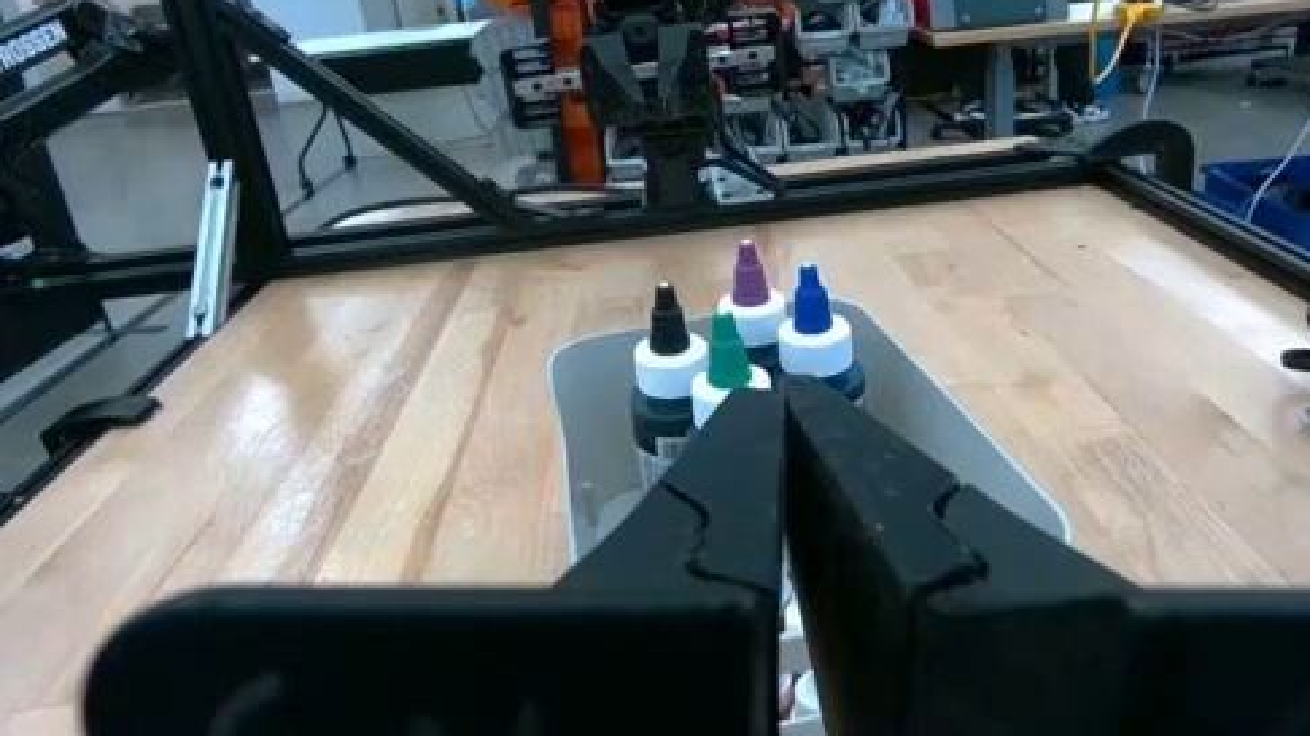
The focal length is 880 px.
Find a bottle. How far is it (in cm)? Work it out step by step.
Position in the image: (818, 332)
Edge pixels: (779, 349), (851, 328)
Apparent size = sqrt((851 - 779)^2 + (349 - 328)^2) = 75 px
Physical size ≈ 2.8 cm
Distance from the camera = focal length * physical size / apparent size = 880 * 2.8 / 75 = 32.9 cm
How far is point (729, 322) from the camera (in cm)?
29.2
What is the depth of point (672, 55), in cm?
53.3
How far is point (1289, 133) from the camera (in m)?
3.165
